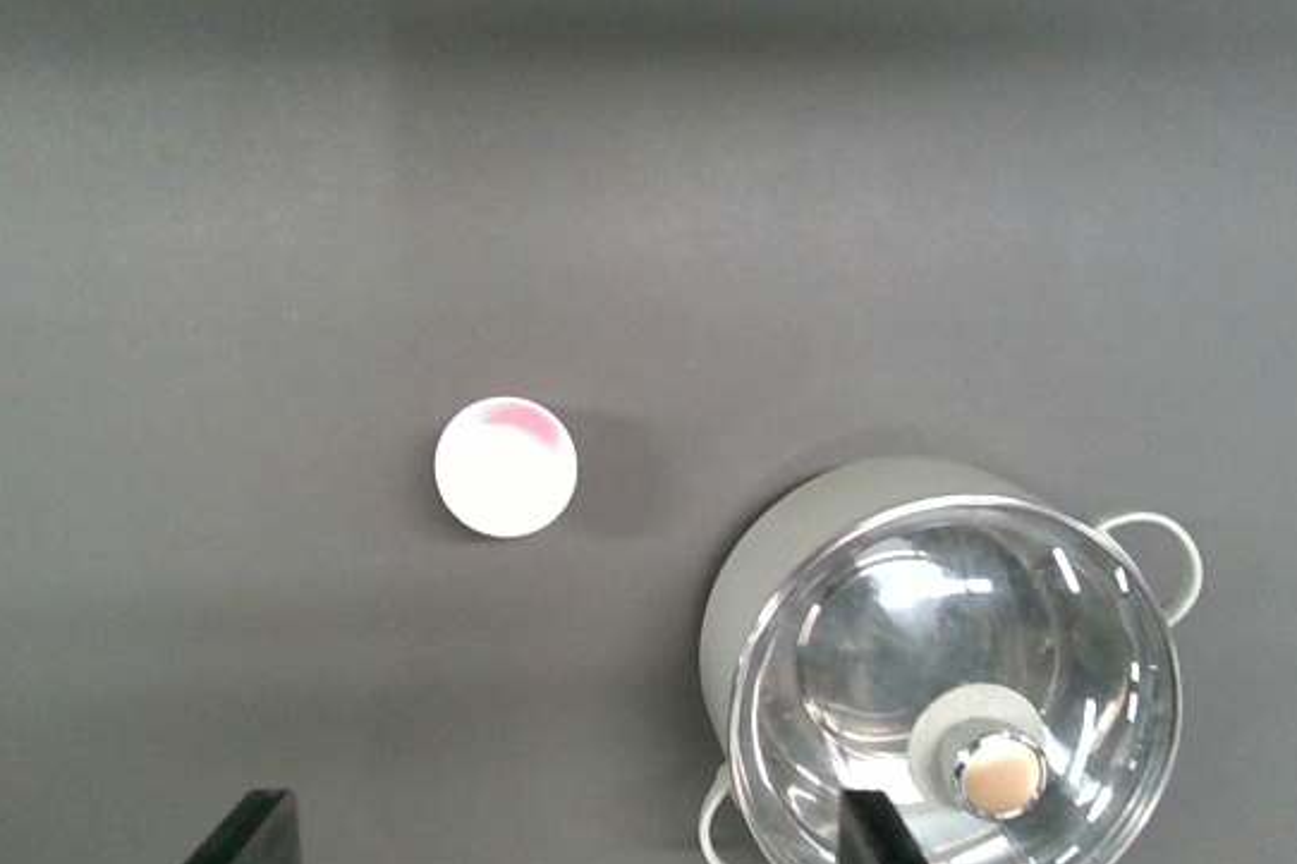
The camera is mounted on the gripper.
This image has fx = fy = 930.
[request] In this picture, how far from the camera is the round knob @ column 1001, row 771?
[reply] ~42.5 centimetres
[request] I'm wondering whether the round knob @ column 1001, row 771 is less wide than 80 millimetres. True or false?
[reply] true
